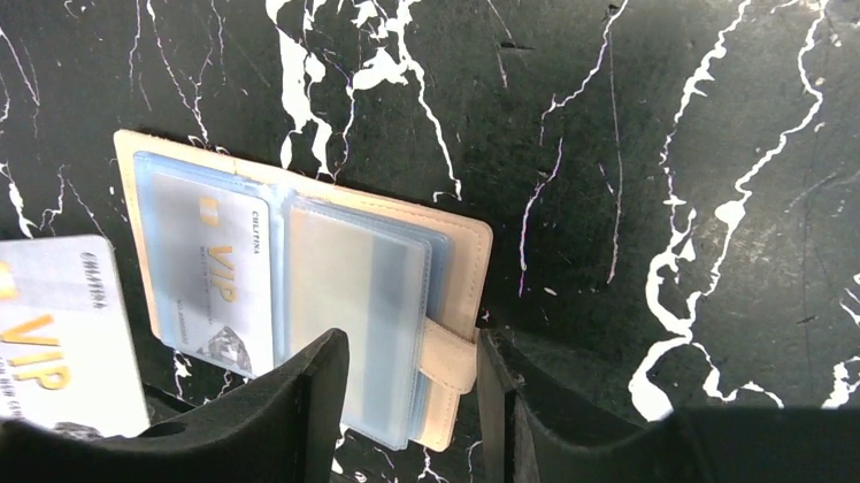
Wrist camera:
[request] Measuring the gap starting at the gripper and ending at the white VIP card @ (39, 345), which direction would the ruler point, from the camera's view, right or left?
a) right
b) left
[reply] b
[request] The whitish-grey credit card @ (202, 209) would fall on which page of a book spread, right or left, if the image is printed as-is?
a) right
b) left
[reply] b
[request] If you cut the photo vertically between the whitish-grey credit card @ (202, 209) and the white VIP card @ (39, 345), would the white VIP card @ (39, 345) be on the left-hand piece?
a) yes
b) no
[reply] a
